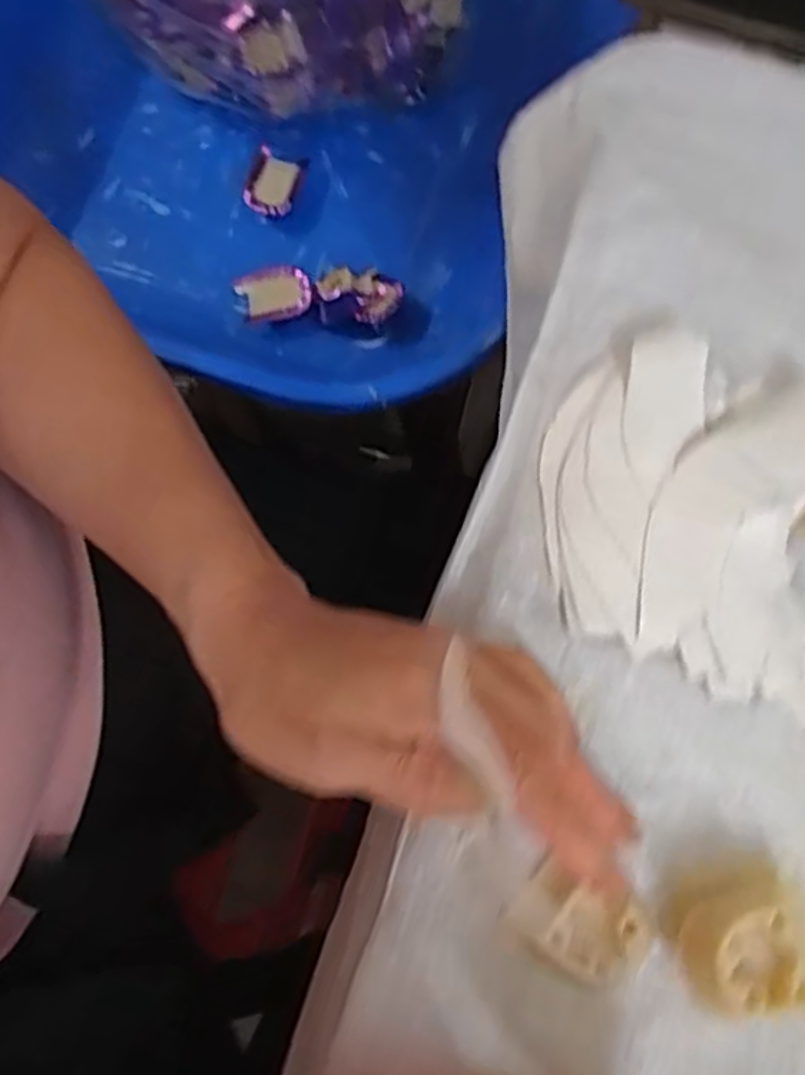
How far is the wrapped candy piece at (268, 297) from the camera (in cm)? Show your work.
Edges: (233, 292), (313, 292)
True size ≈ 5.8 cm
Apparent size = 313 - 233 = 80 px
Focal length ≈ 840 px
Distance from the camera = focal length * true size / apparent size = 840 * 5.8 / 80 = 60.9 cm
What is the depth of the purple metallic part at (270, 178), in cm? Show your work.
Edges: (283, 157), (260, 216)
True size ≈ 4.7 cm
Apparent size = sqrt((283 - 260)^2 + (216 - 157)^2) = 63 px
Distance from the camera = focal length * true size / apparent size = 840 * 4.7 / 63 = 62.7 cm
